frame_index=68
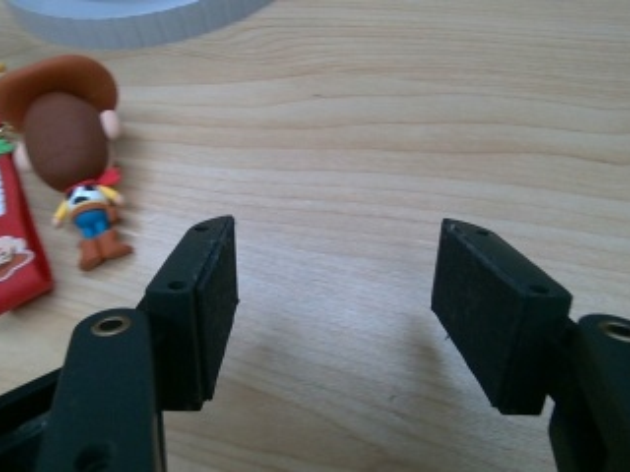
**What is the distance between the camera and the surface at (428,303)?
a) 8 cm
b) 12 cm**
b) 12 cm

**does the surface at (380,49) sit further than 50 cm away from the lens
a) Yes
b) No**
b) No

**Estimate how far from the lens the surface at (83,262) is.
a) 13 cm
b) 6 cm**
a) 13 cm

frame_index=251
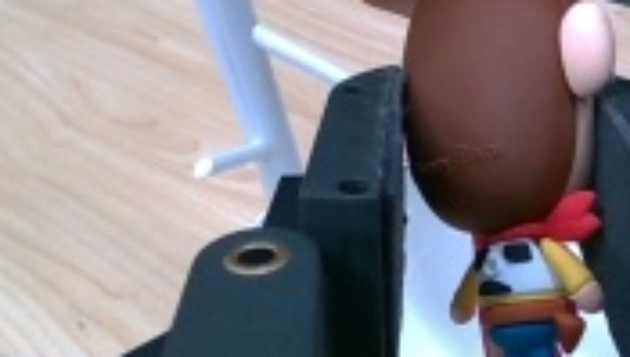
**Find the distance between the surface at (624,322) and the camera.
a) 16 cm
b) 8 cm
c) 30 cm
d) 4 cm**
b) 8 cm

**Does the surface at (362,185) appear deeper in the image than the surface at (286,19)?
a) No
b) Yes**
a) No

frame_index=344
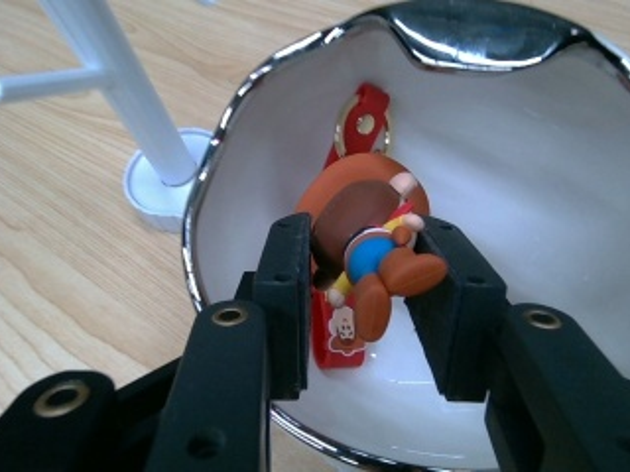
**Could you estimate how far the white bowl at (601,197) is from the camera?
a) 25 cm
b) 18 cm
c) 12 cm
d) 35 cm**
c) 12 cm

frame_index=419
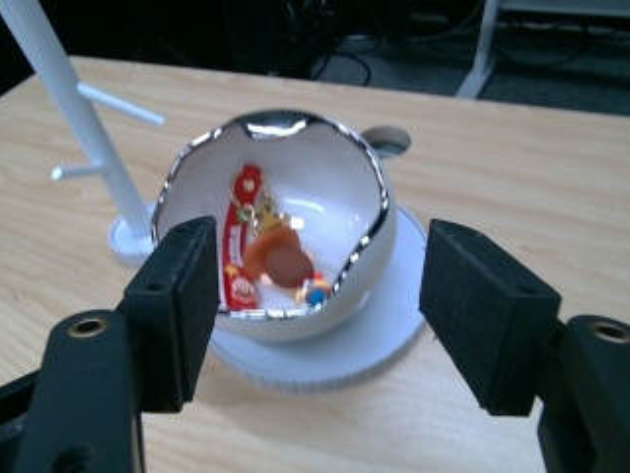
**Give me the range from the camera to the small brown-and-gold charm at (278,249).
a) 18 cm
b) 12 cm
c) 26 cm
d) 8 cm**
c) 26 cm

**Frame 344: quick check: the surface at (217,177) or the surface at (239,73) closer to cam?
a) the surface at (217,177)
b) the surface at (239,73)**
a) the surface at (217,177)

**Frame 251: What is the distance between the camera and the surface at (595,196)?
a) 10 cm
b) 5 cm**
a) 10 cm

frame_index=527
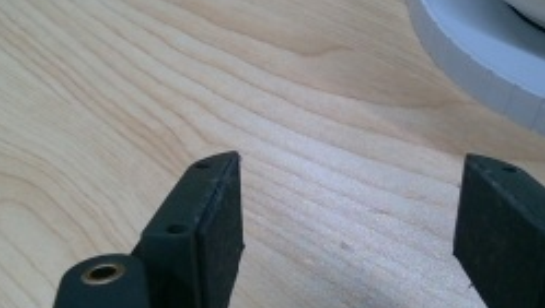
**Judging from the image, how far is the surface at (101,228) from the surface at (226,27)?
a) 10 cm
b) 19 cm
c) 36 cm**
a) 10 cm

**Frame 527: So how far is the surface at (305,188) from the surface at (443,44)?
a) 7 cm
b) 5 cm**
a) 7 cm

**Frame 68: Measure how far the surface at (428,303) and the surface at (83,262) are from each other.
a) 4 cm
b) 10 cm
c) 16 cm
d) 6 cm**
b) 10 cm

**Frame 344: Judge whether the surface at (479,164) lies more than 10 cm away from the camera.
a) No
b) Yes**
b) Yes

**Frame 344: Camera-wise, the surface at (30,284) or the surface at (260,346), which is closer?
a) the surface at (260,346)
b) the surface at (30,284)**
a) the surface at (260,346)

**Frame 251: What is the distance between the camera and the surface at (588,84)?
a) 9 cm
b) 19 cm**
a) 9 cm

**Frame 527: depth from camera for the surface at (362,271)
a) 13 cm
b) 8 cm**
a) 13 cm

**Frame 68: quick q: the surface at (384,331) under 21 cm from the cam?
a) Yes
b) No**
a) Yes

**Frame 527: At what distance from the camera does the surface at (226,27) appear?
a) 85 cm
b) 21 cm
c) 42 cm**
b) 21 cm

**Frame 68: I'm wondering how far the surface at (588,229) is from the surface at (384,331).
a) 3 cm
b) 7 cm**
b) 7 cm

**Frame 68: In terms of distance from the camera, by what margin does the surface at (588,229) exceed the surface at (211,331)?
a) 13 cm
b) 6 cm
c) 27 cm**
b) 6 cm

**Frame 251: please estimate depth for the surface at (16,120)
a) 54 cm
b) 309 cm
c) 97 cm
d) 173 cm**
a) 54 cm

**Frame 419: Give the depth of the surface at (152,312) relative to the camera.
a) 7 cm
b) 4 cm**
a) 7 cm

